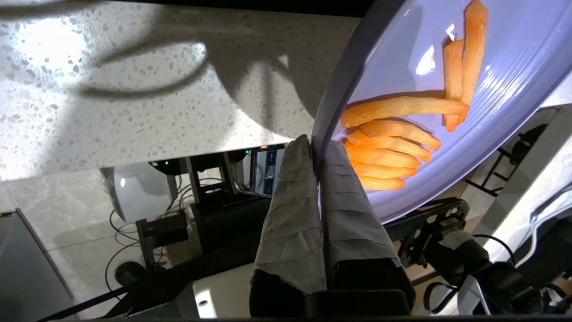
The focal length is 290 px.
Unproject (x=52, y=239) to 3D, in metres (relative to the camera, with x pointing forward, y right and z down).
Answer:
(1.217, -0.982, 0.313)

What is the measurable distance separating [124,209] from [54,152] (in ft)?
2.698

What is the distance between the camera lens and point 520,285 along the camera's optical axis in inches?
16.58

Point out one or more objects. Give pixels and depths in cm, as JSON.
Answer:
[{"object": "fries", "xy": [389, 142], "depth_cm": 17.1}, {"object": "plate", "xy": [504, 108], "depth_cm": 20.6}]

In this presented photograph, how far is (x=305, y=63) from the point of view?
8.33 inches

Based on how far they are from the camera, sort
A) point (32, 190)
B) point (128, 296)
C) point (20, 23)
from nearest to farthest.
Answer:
point (20, 23)
point (128, 296)
point (32, 190)

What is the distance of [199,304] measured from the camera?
36.9 centimetres

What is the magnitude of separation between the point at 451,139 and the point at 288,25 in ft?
0.470

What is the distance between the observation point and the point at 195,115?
0.652ft

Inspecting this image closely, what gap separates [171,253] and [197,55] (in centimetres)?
145.7

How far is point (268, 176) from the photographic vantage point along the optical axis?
1.006 m

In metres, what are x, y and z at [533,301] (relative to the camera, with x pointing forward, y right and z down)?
(0.413, 0.355, 0.194)

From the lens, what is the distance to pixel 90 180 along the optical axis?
3.617 ft

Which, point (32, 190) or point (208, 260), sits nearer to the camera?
point (208, 260)

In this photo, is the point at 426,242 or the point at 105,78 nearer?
the point at 105,78

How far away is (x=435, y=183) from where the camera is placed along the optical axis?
225mm

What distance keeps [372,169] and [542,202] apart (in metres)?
0.686

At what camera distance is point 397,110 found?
0.158 m
